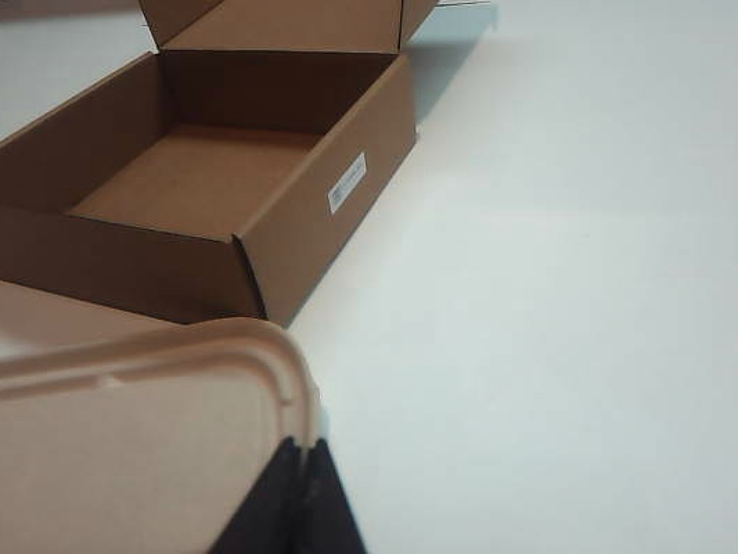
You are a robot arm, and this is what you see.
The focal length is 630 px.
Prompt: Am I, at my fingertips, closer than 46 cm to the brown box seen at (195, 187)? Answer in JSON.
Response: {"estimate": true}

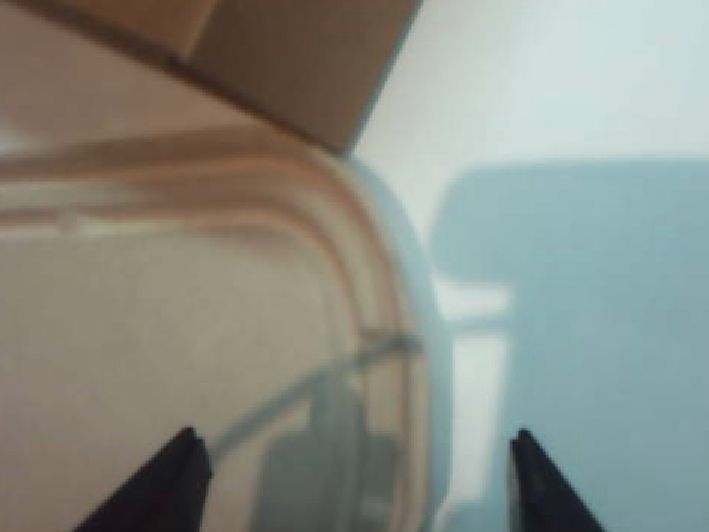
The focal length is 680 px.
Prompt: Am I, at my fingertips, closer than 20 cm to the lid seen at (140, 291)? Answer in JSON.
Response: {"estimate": true}

